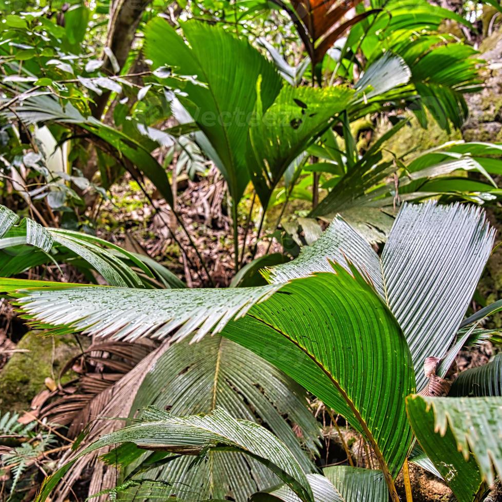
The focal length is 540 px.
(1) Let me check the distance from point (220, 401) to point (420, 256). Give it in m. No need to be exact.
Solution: 0.7 m
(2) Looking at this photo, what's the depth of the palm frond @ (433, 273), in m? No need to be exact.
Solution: 1.3 m
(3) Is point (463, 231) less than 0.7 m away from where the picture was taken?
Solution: no
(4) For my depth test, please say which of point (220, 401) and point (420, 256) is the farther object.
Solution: point (220, 401)
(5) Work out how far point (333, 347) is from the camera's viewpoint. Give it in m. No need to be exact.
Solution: 1.1 m
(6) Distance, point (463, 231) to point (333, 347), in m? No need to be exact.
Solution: 0.6 m
